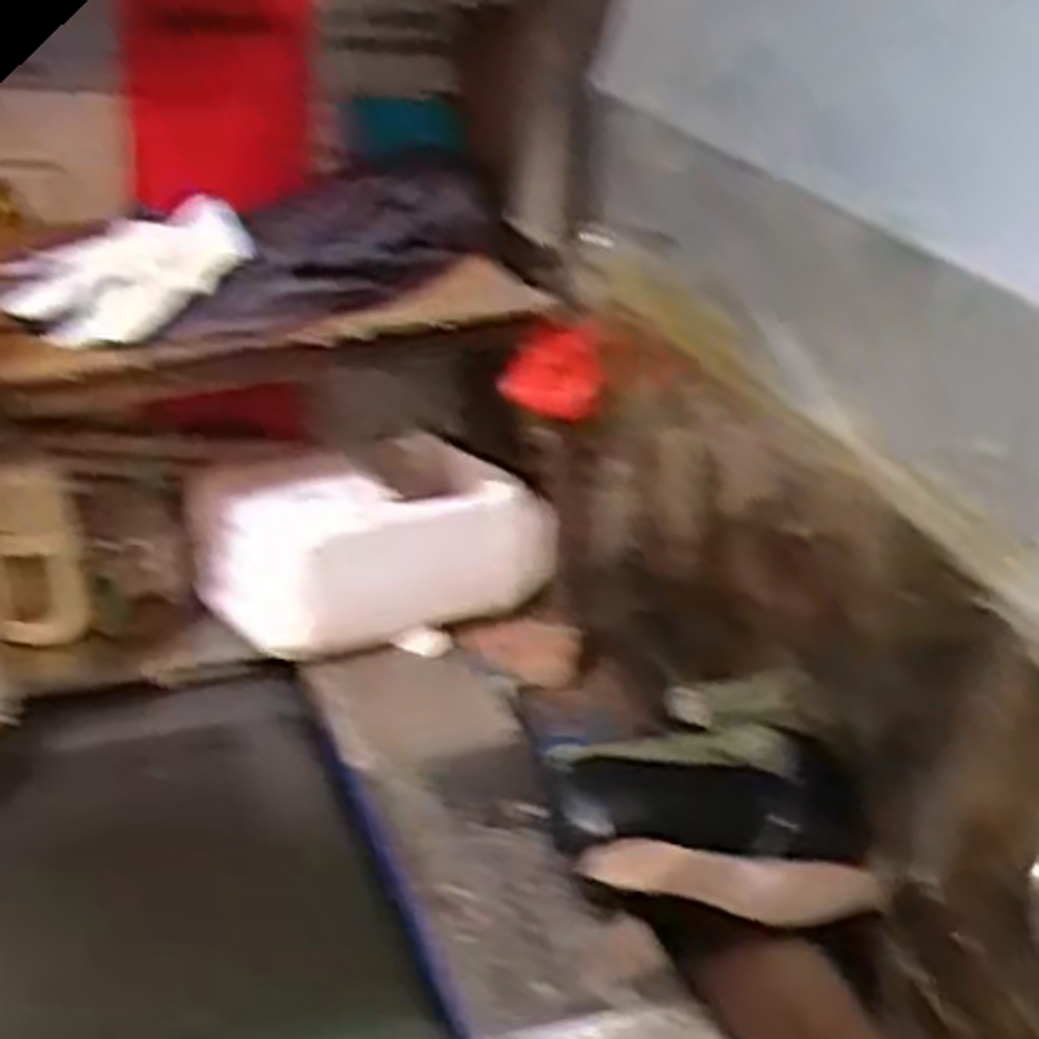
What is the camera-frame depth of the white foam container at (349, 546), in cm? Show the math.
Opposite edges: (194, 574), (555, 517)
Real size parallel to the image plane ~ 30.2 cm
Apparent size = sqrt((555 - 194)**2 + (574 - 517)**2) = 365 px
Focal length ~ 1470 px
Distance = focal length * real size / apparent size = 1470 * 30.2 / 365 = 121.6 cm
